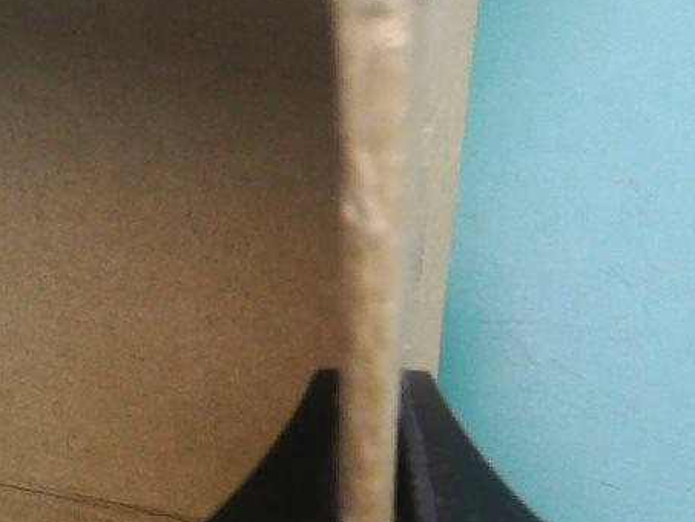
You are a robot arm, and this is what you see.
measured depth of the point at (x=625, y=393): 280 mm
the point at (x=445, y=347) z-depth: 295 mm
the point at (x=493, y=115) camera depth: 316 mm
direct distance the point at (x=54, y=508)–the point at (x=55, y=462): 13 mm
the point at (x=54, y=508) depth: 217 mm
